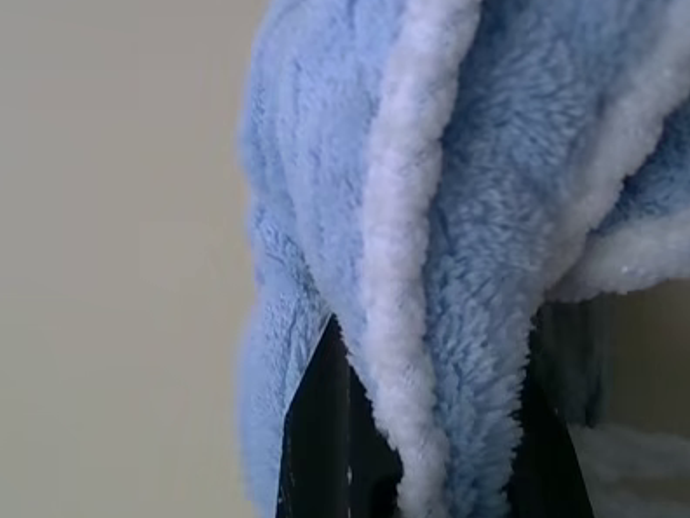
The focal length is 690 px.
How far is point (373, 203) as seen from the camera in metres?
0.075

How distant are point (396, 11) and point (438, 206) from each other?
22 mm

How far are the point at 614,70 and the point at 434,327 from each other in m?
0.035

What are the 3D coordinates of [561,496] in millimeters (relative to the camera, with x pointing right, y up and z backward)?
(24, -27, -77)

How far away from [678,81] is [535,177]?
21 millimetres

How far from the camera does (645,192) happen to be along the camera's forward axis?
3.72 inches

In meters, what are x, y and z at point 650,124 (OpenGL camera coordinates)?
(0.036, 0.016, -0.080)

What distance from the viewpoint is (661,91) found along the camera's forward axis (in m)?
0.078

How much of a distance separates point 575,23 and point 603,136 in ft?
0.044

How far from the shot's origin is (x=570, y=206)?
8.0 centimetres

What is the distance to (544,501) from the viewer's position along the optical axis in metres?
0.076

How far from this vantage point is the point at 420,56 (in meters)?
0.072

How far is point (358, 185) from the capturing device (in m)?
0.078

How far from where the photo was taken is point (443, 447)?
3.01 inches

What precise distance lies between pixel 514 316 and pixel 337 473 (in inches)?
1.07

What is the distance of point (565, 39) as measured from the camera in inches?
2.94

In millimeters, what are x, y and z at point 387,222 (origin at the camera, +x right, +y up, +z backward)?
(5, 4, -74)
